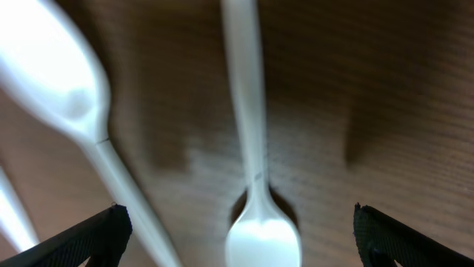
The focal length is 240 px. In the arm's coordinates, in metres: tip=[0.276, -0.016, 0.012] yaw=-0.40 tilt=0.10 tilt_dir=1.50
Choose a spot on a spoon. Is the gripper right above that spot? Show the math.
Spoon: at (262, 241)
Where the gripper would land: (238, 183)
Error right in the picture ≈ 0.013 m
Error up in the picture ≈ -0.028 m
Picture right, in the arm's axes = (cos(yaw), sin(yaw)) = (cos(-0.40), sin(-0.40)) = (0.921, -0.389)
Picture up, in the arm's axes = (-sin(yaw), cos(yaw)) = (0.389, 0.921)
Move = error right × picture right + error up × picture up = 0.013 × (0.921, -0.389) + (-0.028) × (0.389, 0.921) = (0.001, -0.031) m
New position = tip + move = (0.276, -0.016) + (0.001, -0.031) = (0.277, -0.047) m
Distance to move = √(0.001² + (-0.031)²) = 0.031 m
Lined up (within 0.02 m)? 0.031 ≥ 0.02, so no
